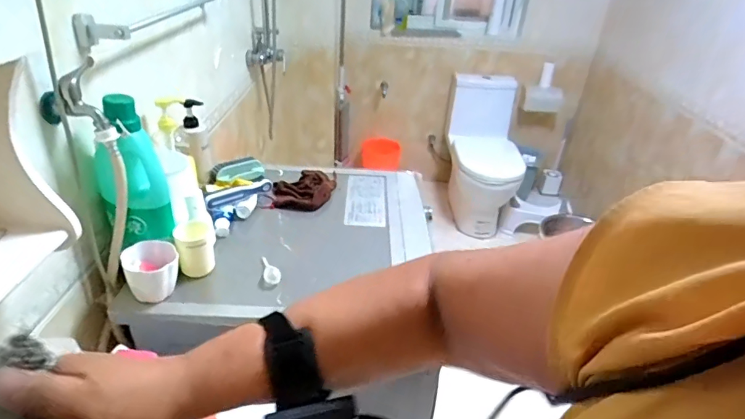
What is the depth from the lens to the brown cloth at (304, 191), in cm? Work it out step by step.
Edge pixels: (273, 187), (336, 187)
Real size across the view ≈ 16.2 cm
Size in pixels = 336 - 273 = 63 px
Focal length ≈ 450 px
Depth = focal length · real size / size in pixels = 450 · 16.2 / 63 = 115.7 cm
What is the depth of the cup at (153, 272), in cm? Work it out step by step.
Edge pixels: (149, 240), (149, 303)
Real size across the view ≈ 11.4 cm
Size in pixels = 303 - 240 = 63 px
Depth = focal length · real size / size in pixels = 450 · 11.4 / 63 = 81.4 cm
